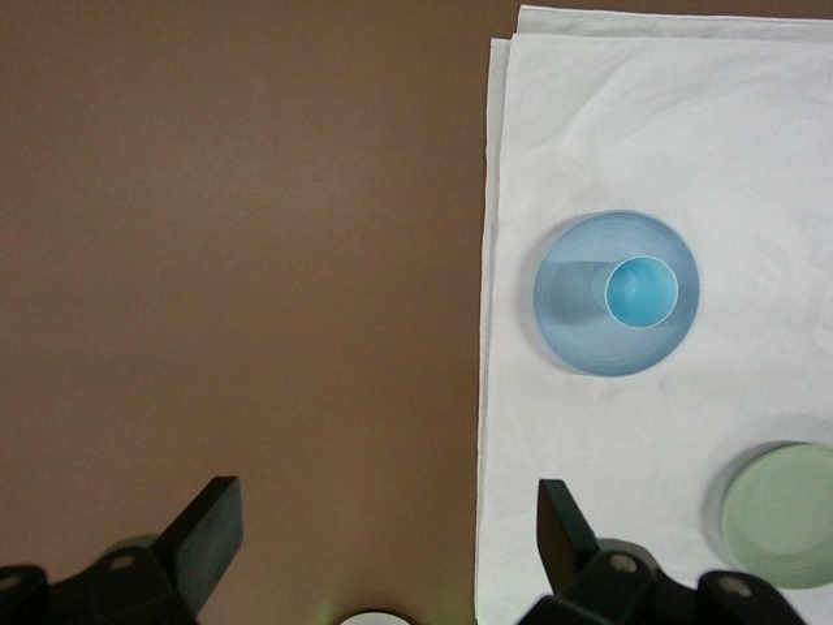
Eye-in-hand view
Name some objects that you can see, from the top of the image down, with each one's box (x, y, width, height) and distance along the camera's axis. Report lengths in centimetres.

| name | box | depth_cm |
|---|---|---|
| white cloth | [475, 8, 358, 617] | 58.1 |
| blue plate | [534, 211, 165, 165] | 61.4 |
| light blue cup | [590, 257, 89, 71] | 57.7 |
| green plate | [722, 444, 111, 145] | 64.3 |

